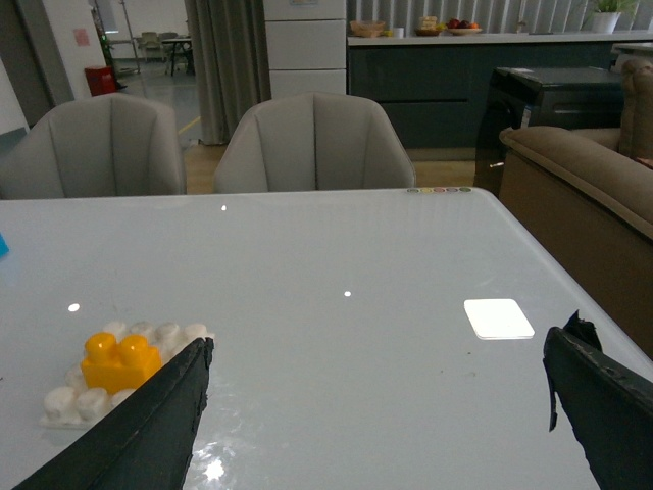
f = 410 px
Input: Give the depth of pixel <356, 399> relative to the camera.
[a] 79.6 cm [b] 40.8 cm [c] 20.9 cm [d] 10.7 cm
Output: [b] 40.8 cm
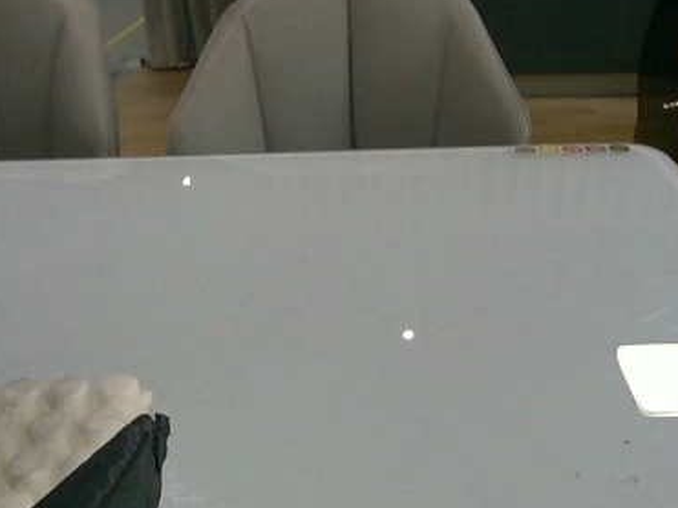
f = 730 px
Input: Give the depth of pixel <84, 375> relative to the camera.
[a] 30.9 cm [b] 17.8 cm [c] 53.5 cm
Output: [c] 53.5 cm
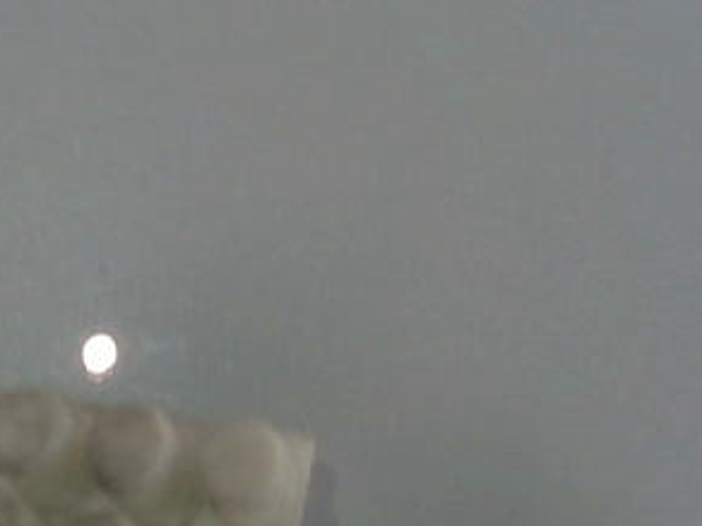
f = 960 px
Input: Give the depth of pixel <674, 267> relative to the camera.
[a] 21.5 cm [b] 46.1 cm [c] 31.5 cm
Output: [c] 31.5 cm
